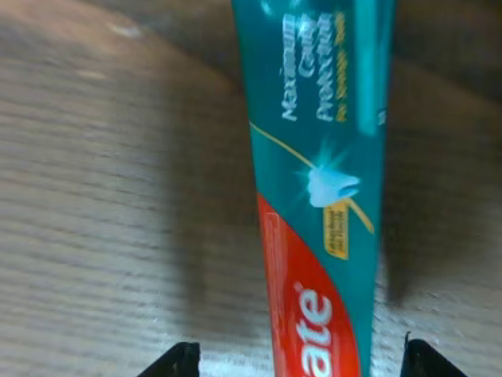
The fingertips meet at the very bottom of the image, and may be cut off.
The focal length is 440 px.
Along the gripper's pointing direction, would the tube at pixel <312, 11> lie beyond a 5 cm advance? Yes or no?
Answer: no
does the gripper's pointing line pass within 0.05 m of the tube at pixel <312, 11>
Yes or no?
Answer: no
